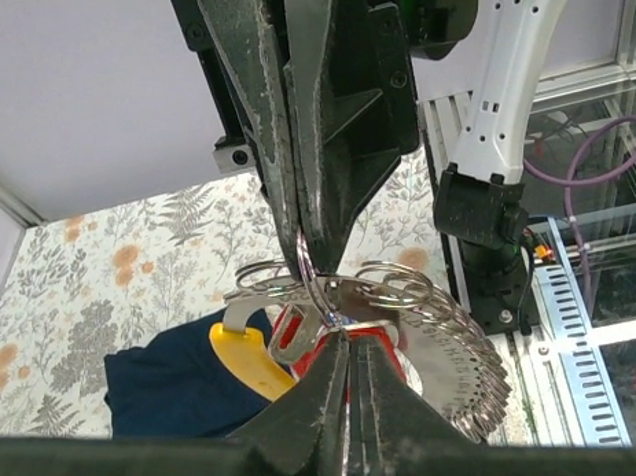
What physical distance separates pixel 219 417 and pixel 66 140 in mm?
549

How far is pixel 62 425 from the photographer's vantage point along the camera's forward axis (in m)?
0.687

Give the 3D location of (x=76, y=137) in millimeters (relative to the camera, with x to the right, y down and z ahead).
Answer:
(-381, -157, 889)

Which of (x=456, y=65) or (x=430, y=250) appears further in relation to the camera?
(x=456, y=65)

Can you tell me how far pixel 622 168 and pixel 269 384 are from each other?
612mm

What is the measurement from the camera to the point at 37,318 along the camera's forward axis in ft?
2.715

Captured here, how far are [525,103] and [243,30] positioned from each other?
403 millimetres

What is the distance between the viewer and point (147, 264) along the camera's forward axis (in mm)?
822

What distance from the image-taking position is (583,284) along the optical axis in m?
0.568

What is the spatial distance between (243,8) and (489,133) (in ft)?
1.277

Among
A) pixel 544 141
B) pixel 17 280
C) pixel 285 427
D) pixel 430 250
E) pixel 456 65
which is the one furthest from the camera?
pixel 17 280

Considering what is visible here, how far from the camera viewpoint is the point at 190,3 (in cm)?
17.9

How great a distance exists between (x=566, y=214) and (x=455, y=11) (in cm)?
42.4

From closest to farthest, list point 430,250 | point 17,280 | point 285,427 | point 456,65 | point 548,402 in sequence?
1. point 285,427
2. point 548,402
3. point 430,250
4. point 456,65
5. point 17,280

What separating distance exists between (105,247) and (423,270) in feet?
1.710

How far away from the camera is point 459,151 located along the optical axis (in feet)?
1.695

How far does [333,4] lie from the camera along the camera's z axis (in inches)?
5.83

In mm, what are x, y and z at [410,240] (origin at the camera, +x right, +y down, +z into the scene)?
(119, 4, 684)

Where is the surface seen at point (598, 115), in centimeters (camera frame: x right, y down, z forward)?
(38.4, -16.8, 71.5)

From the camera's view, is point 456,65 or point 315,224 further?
point 456,65

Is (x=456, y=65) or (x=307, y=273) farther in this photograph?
(x=456, y=65)

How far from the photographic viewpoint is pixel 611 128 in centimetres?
67.8

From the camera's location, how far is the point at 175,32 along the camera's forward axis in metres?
0.752
